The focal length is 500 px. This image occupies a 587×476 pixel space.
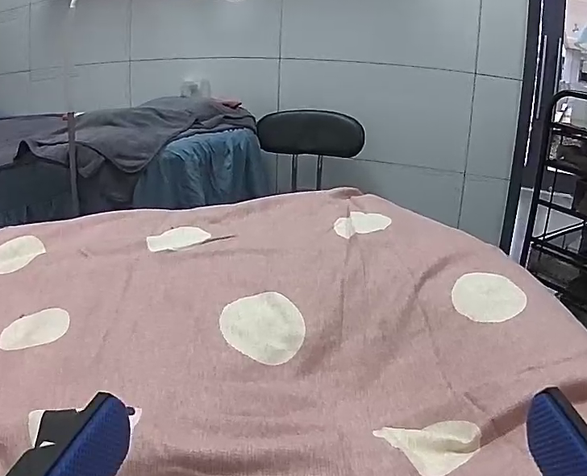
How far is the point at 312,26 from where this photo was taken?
1385 millimetres

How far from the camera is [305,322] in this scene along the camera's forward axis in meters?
0.389

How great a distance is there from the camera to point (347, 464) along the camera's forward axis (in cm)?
23.3

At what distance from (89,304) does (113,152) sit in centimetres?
62.9

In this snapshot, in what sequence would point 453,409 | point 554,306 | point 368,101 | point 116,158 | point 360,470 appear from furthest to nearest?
point 368,101, point 116,158, point 554,306, point 453,409, point 360,470

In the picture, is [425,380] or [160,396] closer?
[160,396]

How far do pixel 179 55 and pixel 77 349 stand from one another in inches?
56.30

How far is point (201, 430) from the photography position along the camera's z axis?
0.247 meters

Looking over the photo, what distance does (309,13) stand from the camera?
4.506ft

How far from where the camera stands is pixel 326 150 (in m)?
1.367

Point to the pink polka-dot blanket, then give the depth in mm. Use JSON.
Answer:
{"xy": [296, 439], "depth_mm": 248}

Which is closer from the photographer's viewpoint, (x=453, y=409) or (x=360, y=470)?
(x=360, y=470)

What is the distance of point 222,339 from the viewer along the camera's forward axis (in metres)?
0.359

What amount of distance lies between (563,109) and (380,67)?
0.696 meters

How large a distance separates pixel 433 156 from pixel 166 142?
2.518 ft

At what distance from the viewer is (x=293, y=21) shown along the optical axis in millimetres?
1399

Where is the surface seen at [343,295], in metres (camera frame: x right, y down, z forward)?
(0.041, 0.048, 0.411)

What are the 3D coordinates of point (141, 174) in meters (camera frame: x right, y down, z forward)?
(-0.313, -0.131, 0.979)
